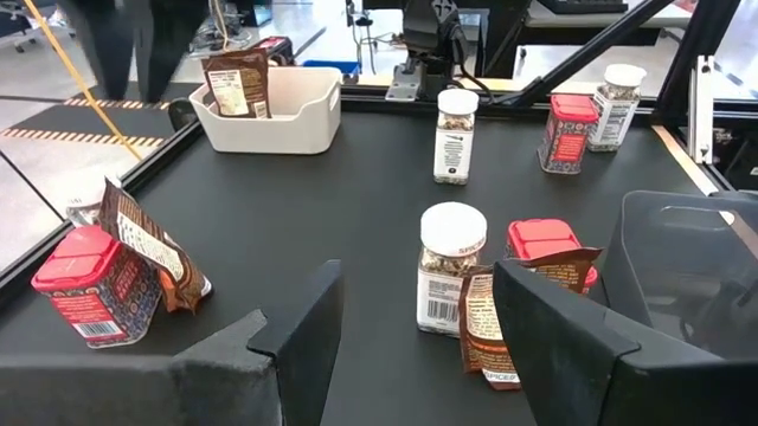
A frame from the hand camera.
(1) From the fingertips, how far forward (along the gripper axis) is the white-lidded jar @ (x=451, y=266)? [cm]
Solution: 13.9 cm
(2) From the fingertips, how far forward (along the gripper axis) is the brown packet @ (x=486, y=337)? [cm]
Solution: 12.0 cm
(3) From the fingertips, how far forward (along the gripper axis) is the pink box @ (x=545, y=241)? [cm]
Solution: 16.2 cm
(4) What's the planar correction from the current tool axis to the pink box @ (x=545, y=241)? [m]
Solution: 0.109 m right and 0.058 m down
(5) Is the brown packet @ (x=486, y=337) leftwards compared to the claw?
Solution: No
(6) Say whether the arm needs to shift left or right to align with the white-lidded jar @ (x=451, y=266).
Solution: Right
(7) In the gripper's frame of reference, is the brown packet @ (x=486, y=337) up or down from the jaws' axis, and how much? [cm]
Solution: 11.0 cm down
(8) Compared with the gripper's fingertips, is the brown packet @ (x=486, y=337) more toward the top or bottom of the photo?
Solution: Bottom
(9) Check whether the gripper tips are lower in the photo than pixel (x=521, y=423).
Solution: No
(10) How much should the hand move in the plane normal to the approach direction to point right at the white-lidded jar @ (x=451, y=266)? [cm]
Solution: 3.7 cm right and 6.6 cm down
